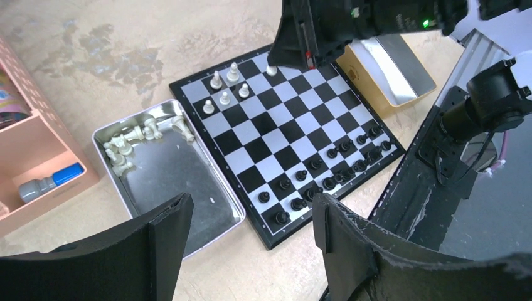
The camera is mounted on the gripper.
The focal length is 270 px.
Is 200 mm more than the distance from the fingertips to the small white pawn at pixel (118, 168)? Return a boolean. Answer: False
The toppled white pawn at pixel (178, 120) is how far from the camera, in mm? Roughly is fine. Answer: 386
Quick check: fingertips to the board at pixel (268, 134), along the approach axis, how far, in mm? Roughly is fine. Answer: 216
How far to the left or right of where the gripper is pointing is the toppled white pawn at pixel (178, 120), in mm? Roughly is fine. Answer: left: 123
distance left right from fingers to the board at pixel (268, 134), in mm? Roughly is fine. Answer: right: 6
